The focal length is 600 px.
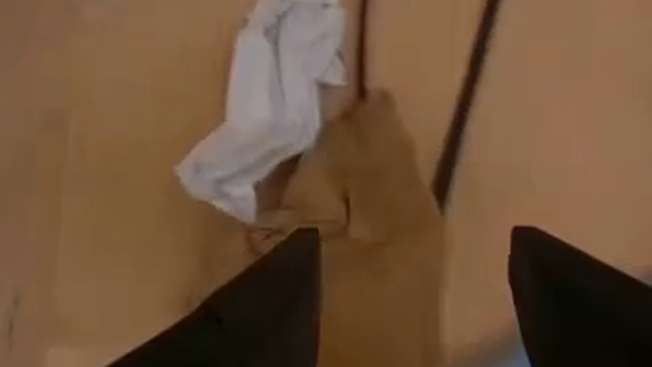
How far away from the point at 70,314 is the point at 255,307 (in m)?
0.126

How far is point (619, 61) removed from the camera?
7.71 inches

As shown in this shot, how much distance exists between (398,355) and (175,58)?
113 mm

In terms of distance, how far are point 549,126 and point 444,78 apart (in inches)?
1.59

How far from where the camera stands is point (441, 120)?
0.624 feet

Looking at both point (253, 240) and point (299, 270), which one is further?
point (253, 240)

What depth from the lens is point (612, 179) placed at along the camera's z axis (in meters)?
0.200

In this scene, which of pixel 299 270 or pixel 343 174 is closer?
pixel 299 270

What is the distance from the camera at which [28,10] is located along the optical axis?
0.171m

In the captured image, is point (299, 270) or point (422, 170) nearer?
point (299, 270)

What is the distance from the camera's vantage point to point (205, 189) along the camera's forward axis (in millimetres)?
175

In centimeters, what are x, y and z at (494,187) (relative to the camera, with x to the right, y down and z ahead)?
(5.6, 0.1, 19.5)

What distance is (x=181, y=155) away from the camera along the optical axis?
7.15 inches

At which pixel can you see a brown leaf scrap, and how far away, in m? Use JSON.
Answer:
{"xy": [372, 211], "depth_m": 0.183}

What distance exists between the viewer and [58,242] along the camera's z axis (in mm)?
179

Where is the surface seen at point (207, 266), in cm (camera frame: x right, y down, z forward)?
(-3.6, 2.5, 18.6)

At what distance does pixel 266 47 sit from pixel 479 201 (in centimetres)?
8.5

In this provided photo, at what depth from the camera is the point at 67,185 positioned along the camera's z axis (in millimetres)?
178
